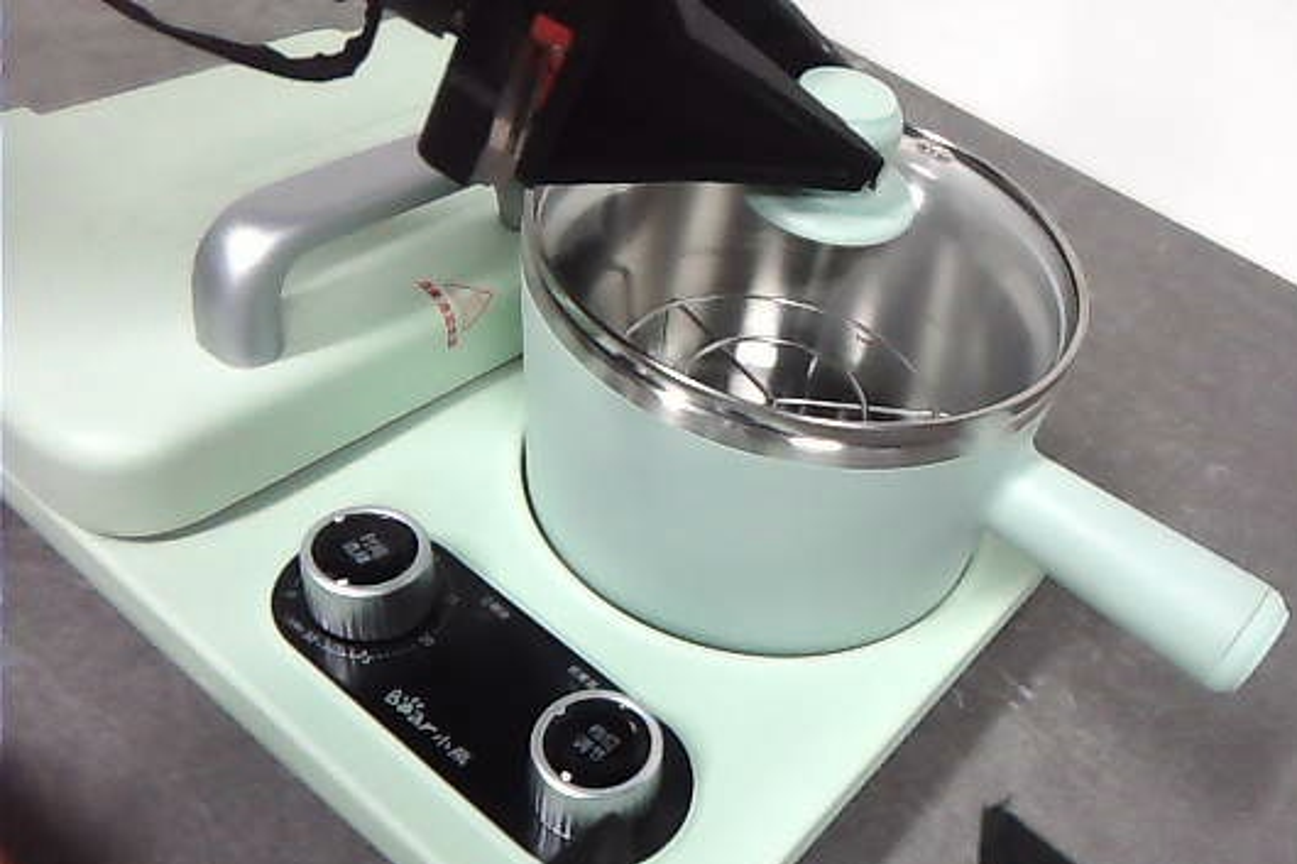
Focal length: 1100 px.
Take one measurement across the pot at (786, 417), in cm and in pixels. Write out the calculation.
True span ≈ 15.5 cm
Opposite edges: (888, 633), (928, 133)
Span in the image = sqrt((928 - 888)^2 + (633 - 133)^2) = 502 px
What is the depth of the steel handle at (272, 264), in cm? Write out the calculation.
True span ≈ 8.4 cm
Opposite edges: (196, 335), (408, 138)
Span in the image = sqrt((408 - 196)^2 + (335 - 138)^2) = 289 px
Distance = focal length * true span / span in the image = 1100 * 8.4 / 289 = 32.0 cm
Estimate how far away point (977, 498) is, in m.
0.297
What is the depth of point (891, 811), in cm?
36.3
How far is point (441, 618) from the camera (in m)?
0.308
